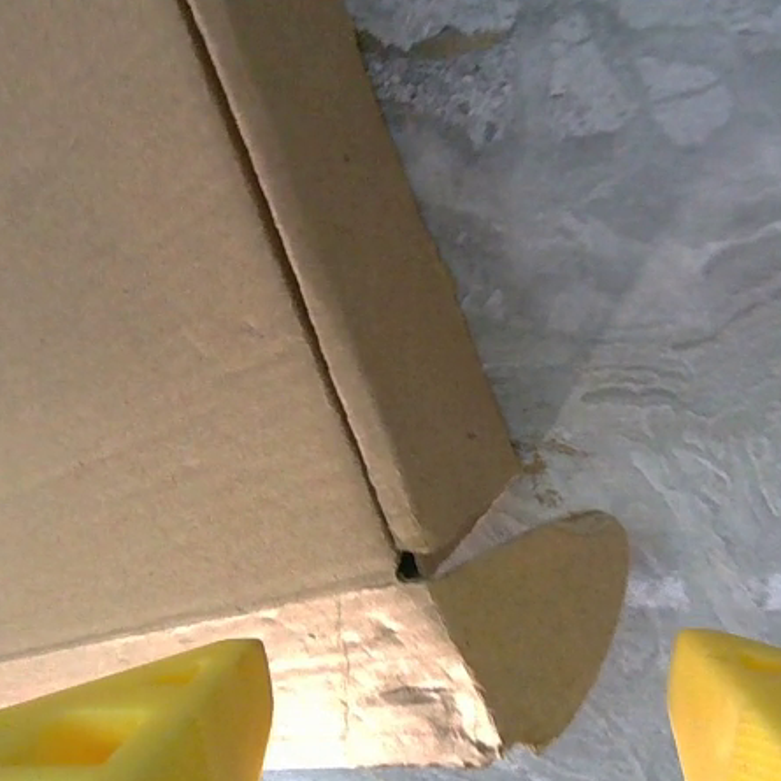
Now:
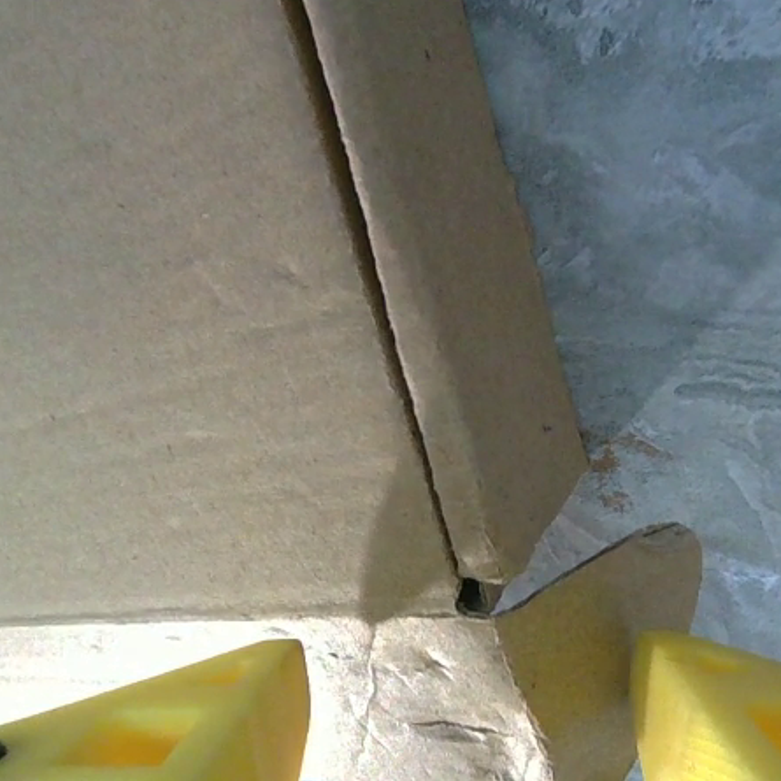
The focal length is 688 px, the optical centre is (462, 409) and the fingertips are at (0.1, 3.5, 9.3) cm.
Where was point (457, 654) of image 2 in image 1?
[404, 618]
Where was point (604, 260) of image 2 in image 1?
[512, 298]
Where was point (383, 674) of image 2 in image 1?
[352, 648]
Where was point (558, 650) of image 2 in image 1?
[489, 613]
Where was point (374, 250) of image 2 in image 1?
[306, 302]
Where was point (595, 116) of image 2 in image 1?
[490, 187]
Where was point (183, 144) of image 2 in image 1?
[167, 241]
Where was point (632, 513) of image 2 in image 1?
[563, 507]
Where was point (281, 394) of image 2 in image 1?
[252, 421]
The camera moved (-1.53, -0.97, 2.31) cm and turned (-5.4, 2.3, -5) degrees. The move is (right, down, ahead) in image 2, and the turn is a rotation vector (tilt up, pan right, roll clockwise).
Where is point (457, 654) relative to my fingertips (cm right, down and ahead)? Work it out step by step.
Same point in image 1: (404, 618)
Lens distortion: small
Corrected for the turn = (404, 618) rotated by (5.4, -2.3, 5) degrees = (363, 543)
Shift in y = 543 - 654 = -111 px
Pixels from centre = 543 - 409 = 134 px
Depth = (focal length * move down - pixels from centre * move ahead) / shift = (688 * (-0.97) - 134 * 2.31) / (-111) = (-667.36 - 309.54) / (-111) = -976.9 / (-111) = 8.8 cm
Right of the camera = (x - centre x) * depth / focal length = (457 - 462) * 8.8 / 688 = -0.1 cm
Down from the camera = (y - centre y) * depth / focal length = (654 - 409) * 8.8 / 688 = 3.1 cm
From the fingertips = (right, down, depth) - fingertips = (-0.1, 3.1, 8.8) - (0.1, 3.5, 9.3) = (-0.2, -0.4, -0.5) cm
Would the fingertips close on that exact spot? yes
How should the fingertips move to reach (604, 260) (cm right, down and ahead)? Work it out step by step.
Same point in image 1: (512, 298)
Lens distortion: small
Corrected for the turn = (512, 298) rotated by (5.4, -2.3, 5) degrees = (498, 234)
Shift in x = 498 - 604 = -106 px
Pixels from centre = 498 - 462 = 36 px
Depth = (focal length * move right - pixels from centre * move ahead) / shift = (688 * (-1.53) - 36 * 2.31) / (-106) = (-1052.64 - 83.16) / (-106) = -1135.8 / (-106) = 10.7 cm
Right of the camera = (x - centre x) * depth / focal length = (604 - 462) * 10.7 / 688 = 2.2 cm
Down from the camera = (y - centre y) * depth / focal length = (260 - 409) * 10.7 / 688 = -2.3 cm
From the fingertips = (right, down, depth) - fingertips = (2.2, -2.3, 10.7) - (0.1, 3.5, 9.3) = (2.1, -5.8, 1.4) cm
Would the fingertips close on that exact spot? no
